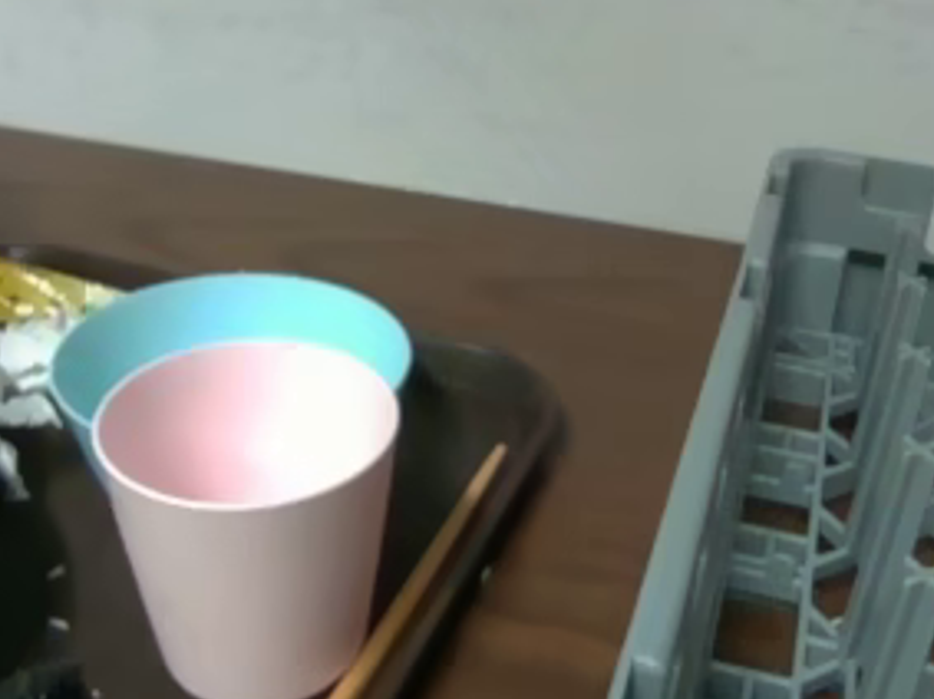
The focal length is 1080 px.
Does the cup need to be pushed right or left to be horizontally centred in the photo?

right

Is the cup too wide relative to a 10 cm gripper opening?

No

